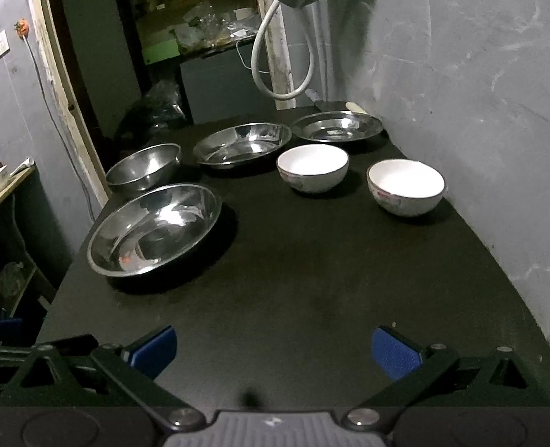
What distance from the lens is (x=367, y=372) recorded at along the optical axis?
0.182 metres

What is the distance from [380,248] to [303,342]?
12.1cm

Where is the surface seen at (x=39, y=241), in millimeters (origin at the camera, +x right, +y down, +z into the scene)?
(-1060, 49, 1075)

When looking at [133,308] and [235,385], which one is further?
[133,308]

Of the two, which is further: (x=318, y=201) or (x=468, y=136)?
(x=318, y=201)

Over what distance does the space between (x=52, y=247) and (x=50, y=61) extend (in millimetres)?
812

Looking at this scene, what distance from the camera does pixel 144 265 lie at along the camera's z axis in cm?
29.7

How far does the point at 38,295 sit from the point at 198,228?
1.300m

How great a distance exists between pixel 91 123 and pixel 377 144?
1.021 m

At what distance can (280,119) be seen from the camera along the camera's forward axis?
629 millimetres

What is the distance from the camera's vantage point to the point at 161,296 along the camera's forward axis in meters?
0.270

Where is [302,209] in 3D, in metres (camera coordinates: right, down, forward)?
(0.032, -0.016, 0.346)

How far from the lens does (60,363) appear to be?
62mm

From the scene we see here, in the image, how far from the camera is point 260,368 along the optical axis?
0.650 feet

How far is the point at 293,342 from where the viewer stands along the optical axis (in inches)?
8.33

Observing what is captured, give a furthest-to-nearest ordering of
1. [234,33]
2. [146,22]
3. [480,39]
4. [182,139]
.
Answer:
[146,22]
[234,33]
[182,139]
[480,39]

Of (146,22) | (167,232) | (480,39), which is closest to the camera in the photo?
(480,39)

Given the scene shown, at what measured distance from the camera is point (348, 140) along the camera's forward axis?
17.14 inches

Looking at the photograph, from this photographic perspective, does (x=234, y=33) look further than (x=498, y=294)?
Yes

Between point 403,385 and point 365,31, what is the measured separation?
55.7 cm

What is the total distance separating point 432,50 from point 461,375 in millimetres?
340

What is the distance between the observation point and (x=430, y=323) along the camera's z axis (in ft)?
0.661

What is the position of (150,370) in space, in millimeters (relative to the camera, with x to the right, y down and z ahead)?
(-45, 52, 93)
